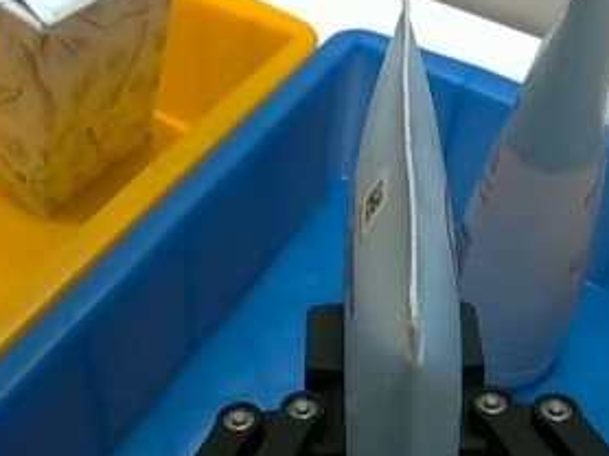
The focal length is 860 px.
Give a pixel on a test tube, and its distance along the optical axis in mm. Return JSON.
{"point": null, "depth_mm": null}
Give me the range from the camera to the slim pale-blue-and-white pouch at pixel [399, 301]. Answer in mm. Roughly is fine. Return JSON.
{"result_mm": 134}
